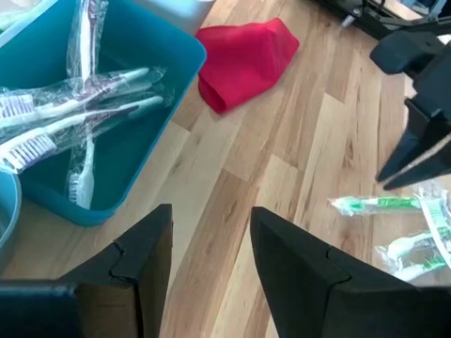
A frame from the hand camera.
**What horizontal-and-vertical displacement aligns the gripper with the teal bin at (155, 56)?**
40 millimeters left, then 60 millimeters up

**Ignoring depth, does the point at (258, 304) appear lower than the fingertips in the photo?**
yes

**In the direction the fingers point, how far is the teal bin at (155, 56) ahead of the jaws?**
222 millimeters

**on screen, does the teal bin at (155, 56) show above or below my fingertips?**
above

